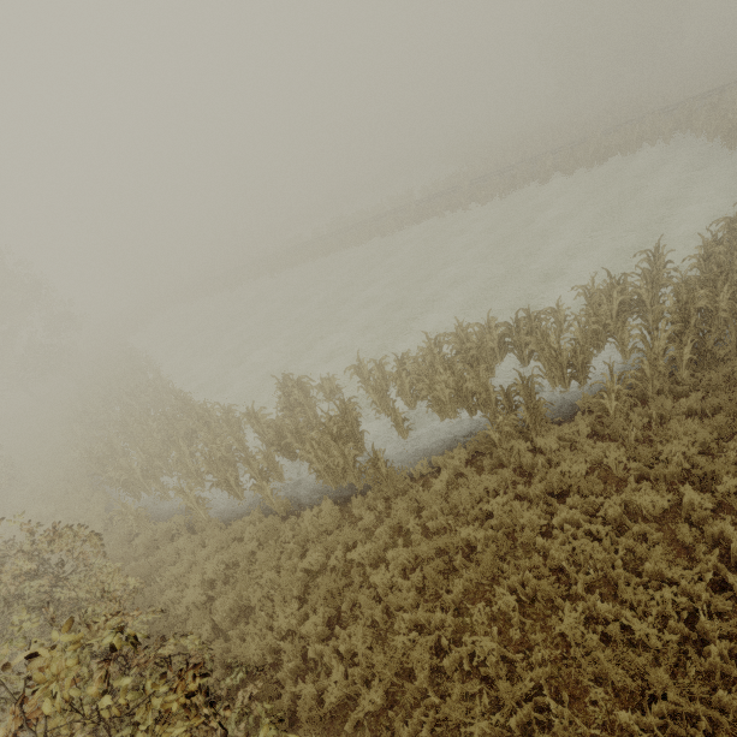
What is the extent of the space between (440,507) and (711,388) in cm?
619

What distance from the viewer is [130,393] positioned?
19.8 metres

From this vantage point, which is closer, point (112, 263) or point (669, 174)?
point (669, 174)

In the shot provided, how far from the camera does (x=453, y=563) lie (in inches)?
280

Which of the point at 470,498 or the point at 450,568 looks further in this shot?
the point at 470,498

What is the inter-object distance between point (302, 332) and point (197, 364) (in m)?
8.20

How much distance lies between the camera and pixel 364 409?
1358 cm

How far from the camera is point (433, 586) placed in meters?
7.04

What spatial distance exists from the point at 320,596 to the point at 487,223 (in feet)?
83.8

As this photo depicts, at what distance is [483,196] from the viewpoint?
2849cm

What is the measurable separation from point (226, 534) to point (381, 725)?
6.06m

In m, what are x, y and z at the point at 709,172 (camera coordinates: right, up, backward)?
(16.30, 9.37, -18.81)

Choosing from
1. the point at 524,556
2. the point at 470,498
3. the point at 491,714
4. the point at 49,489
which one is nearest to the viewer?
the point at 491,714

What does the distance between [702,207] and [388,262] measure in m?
17.3

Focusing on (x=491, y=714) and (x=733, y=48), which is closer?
(x=491, y=714)

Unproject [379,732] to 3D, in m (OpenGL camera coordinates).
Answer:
(0.16, -5.38, -5.61)

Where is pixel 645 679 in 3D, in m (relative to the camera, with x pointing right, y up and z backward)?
(3.70, -4.17, -5.17)

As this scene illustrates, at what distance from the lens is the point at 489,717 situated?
17.7 ft

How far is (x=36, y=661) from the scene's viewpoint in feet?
7.39

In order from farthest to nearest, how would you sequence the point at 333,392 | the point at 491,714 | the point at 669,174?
the point at 669,174 → the point at 333,392 → the point at 491,714

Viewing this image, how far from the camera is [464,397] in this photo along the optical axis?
34.3 feet
